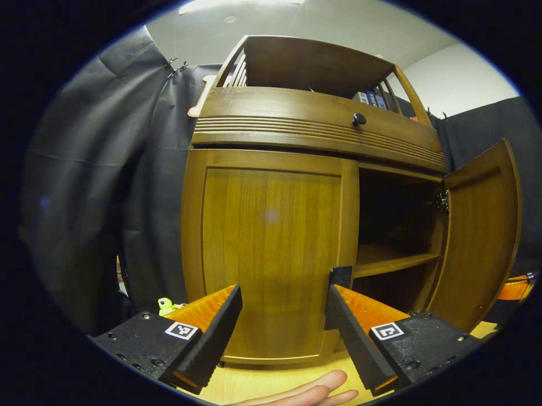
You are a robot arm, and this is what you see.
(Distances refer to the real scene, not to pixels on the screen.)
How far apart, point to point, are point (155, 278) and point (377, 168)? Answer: 75 centimetres.
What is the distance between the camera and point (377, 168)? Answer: 26 centimetres.
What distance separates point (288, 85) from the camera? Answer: 58 centimetres.
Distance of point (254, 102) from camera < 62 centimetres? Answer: Yes.
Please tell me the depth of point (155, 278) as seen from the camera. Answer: 50 centimetres.
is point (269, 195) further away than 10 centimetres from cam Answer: Yes.
